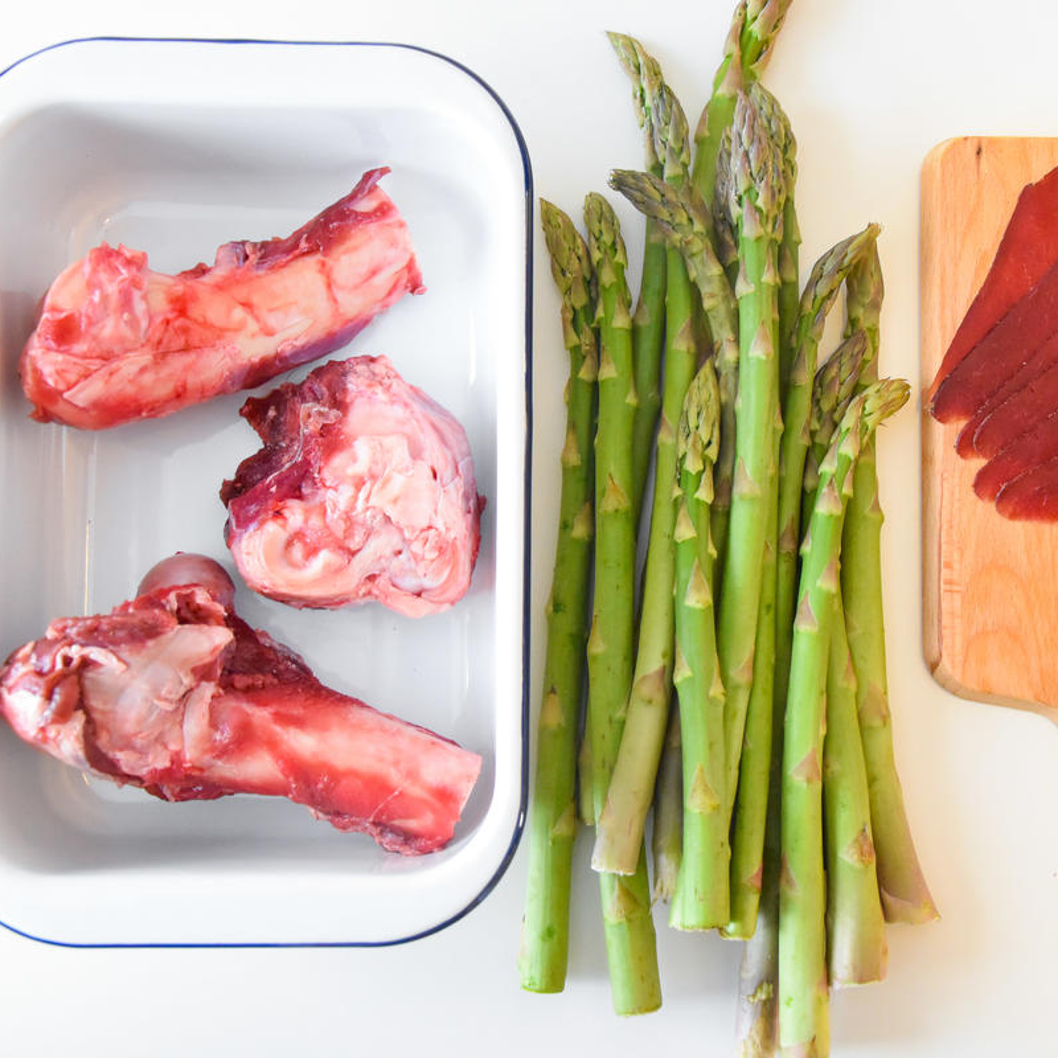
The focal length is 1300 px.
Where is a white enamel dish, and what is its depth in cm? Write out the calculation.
Position in the image: (165, 478)
Opposite edges: (192, 940), (242, 46)
Apparent span = √((242 − 192)² + (940 − 46)²) = 895 px
Physical span ≈ 27.4 cm
Depth = focal length × physical span ÷ apparent span = 1300 × 27.4 ÷ 895 = 39.8 cm
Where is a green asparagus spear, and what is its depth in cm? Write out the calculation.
Position in the image: (661, 523)
Opposite edges: (623, 872), (655, 65)
Apparent span = √((655 − 623)² + (872 − 65)²) = 808 px
Physical span ≈ 25.1 cm
Depth = focal length × physical span ÷ apparent span = 1300 × 25.1 ÷ 808 = 40.4 cm
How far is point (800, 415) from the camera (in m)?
0.42
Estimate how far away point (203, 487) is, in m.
0.42
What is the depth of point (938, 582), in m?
0.42
